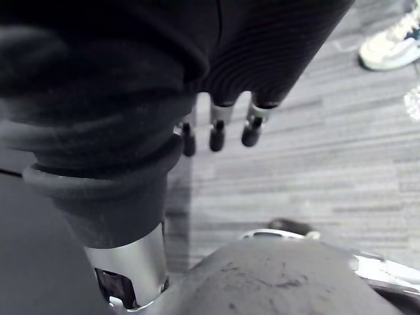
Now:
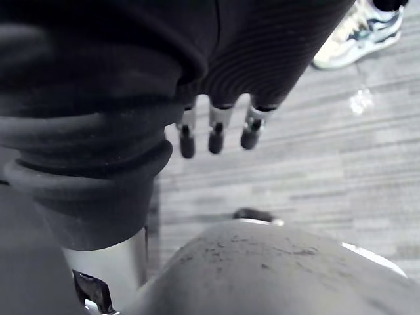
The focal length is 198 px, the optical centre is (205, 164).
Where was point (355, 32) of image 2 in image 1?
[414, 30]
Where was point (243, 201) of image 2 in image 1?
[279, 210]
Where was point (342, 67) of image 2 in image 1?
[397, 69]
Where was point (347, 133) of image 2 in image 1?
[403, 141]
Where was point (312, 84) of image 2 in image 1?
[361, 86]
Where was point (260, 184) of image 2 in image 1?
[298, 194]
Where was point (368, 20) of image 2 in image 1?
out of view
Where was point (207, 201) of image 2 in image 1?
[239, 208]
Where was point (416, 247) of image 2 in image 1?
out of view
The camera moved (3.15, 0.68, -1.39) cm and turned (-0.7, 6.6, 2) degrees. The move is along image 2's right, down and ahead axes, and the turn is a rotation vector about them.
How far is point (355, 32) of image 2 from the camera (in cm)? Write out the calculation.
In image 1: (414, 30)
Lens distortion: too large to triangulate
Estimated depth ≈ 49.7 cm
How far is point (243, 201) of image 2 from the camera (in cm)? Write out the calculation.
In image 1: (279, 210)
Lens distortion: small
With the camera's turn undone = (279, 210) rotated by (0.7, -6.6, -2) degrees = (255, 204)
Shift in x = 255 - 243 = 12 px
Pixels from centre = 255 - 205 = 50 px
Depth = (focal length · move right - pixels from centre · move ahead) / shift = (198 · 3.15 - 50 · (-1.39)) / 12 = (623.7 - (-69.5)) / 12 = 693.2 / 12 = 57.8 cm
